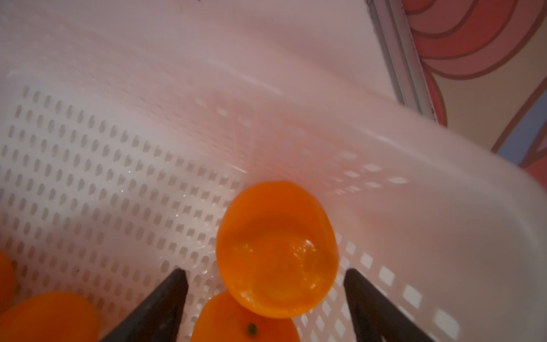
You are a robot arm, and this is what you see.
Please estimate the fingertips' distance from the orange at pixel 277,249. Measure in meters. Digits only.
0.015
